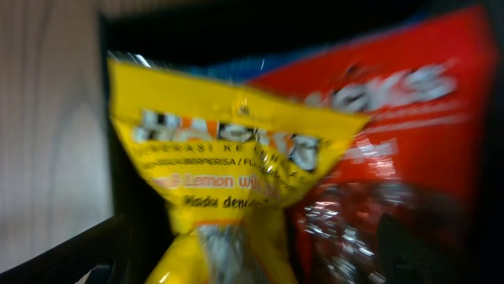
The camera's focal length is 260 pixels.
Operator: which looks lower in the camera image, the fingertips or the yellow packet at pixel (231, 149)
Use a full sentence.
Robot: In the camera image, the fingertips appear lower than the yellow packet at pixel (231, 149).
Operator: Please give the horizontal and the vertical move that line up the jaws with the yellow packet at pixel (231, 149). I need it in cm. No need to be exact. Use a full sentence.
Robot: To line the gripper up with the yellow packet at pixel (231, 149), it should move 1 centimeter left and 2 centimeters up.
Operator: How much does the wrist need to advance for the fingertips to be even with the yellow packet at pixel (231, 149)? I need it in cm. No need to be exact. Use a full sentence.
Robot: The fingertips would draw level with the yellow packet at pixel (231, 149) after a forward move of 3 centimeters.
